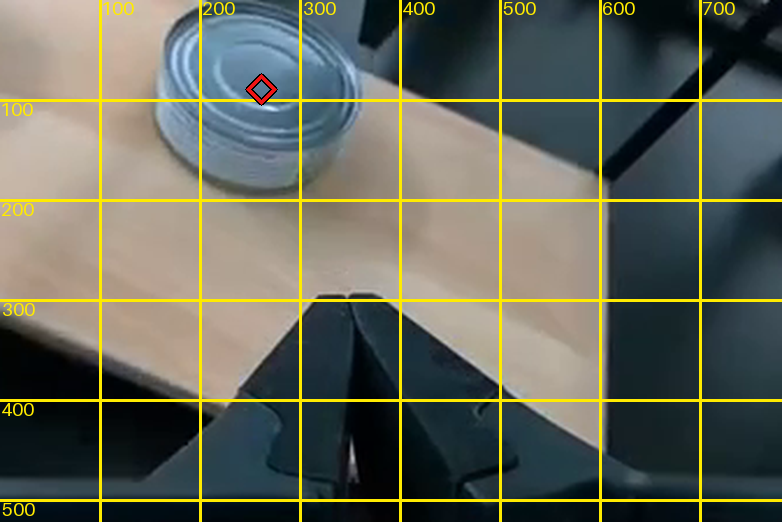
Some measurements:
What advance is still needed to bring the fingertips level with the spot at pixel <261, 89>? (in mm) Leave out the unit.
217
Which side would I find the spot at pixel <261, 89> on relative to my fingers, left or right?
left
